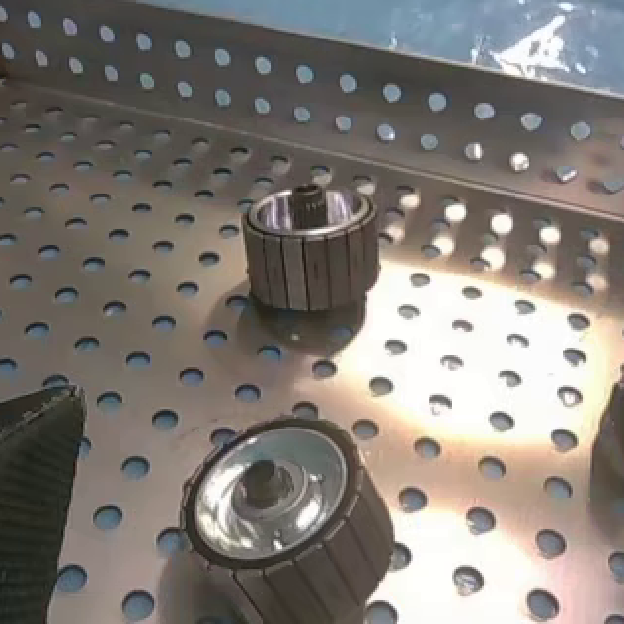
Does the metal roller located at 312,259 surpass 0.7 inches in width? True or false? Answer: True
